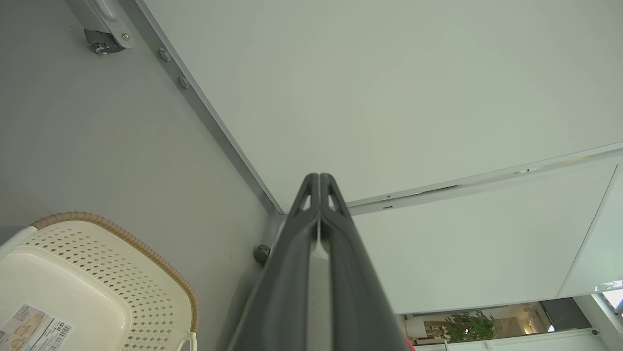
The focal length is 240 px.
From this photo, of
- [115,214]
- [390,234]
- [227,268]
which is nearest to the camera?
[115,214]

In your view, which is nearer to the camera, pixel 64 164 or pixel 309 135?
pixel 64 164

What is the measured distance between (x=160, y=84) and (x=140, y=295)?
512 mm

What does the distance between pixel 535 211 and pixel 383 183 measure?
54.1 centimetres

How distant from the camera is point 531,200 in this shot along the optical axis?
775 mm

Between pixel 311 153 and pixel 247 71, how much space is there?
11.80 inches

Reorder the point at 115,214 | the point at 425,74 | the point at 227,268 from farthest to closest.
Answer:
1. the point at 227,268
2. the point at 425,74
3. the point at 115,214

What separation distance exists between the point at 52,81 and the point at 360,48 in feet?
2.007

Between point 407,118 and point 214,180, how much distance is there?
1.940ft

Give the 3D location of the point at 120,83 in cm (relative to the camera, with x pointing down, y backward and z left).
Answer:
(-19.3, -51.7, 42.5)

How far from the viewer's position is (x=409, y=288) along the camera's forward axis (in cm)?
118.7

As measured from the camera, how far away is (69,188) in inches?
15.14

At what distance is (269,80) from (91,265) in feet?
1.702

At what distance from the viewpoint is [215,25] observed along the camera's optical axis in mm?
551

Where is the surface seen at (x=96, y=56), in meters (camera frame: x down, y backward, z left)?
(-0.237, -0.477, 0.451)

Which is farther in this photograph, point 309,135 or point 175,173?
point 309,135

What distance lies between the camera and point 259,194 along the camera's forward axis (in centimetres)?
94.8

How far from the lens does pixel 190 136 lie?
68.3 centimetres

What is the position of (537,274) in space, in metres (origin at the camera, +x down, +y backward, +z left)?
(0.467, -1.012, -1.002)

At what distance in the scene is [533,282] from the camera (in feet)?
3.444

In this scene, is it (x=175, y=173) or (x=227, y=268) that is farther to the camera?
(x=227, y=268)

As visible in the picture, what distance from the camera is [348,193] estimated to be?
85.8 cm

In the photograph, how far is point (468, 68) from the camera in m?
0.564
